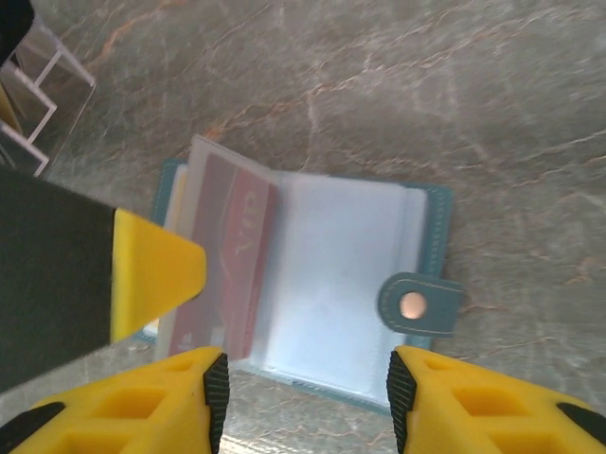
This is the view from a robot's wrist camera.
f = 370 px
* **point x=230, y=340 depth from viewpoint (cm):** 16.1
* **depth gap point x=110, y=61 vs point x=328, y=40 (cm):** 4.9
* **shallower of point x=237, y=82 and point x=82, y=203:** point x=82, y=203
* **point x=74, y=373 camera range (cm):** 22.2
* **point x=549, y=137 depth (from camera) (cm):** 15.9
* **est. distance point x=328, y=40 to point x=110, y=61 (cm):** 15.3
